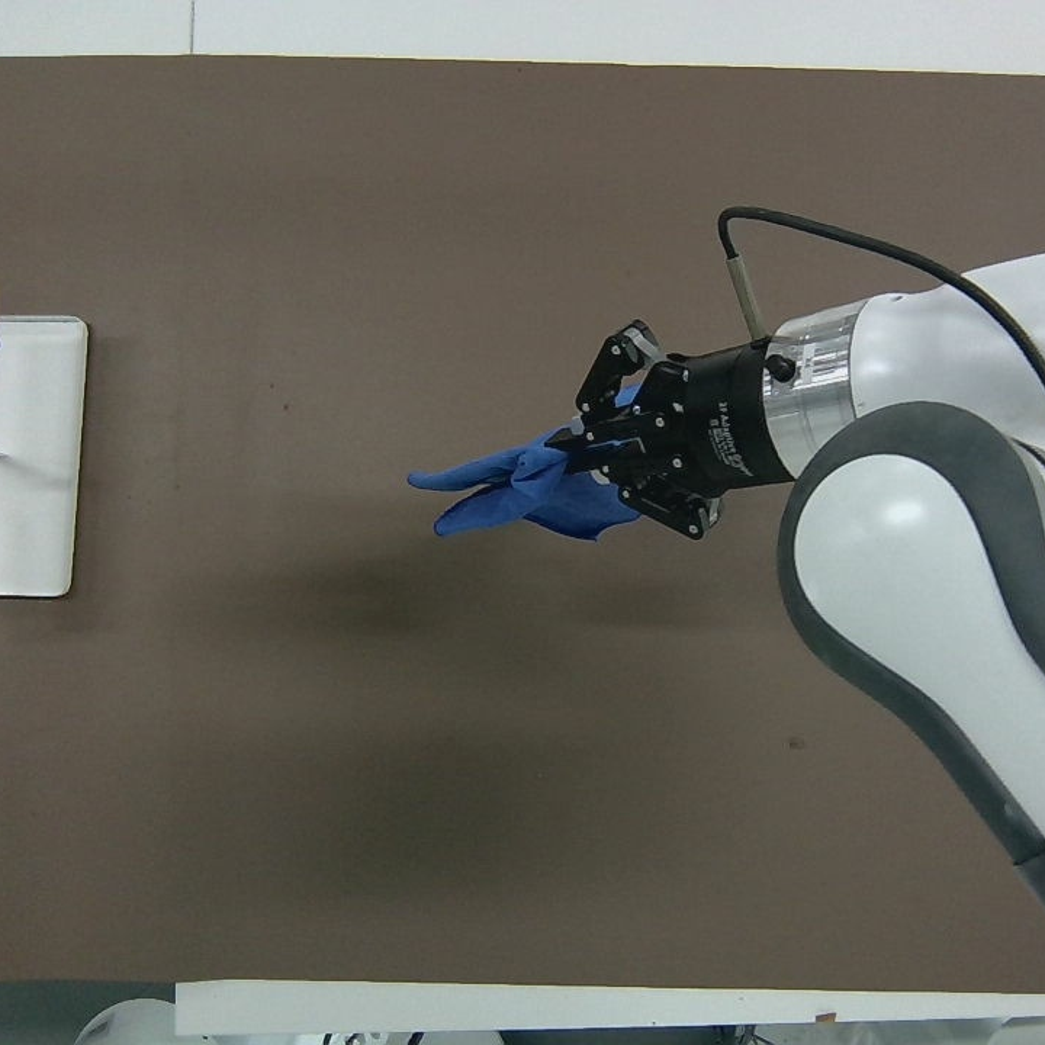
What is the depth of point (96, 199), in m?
0.876
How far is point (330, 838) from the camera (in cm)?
83.1
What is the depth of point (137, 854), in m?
0.815
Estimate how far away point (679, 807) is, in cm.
83.3
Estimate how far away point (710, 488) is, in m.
0.560
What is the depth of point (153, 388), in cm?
85.2
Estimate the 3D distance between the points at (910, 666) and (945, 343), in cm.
15.1
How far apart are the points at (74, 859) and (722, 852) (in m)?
0.532
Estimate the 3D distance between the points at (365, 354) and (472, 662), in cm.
28.3
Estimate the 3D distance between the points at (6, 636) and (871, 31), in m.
0.919
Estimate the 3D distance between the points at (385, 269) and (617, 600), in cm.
35.5
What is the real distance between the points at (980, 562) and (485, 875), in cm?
62.5
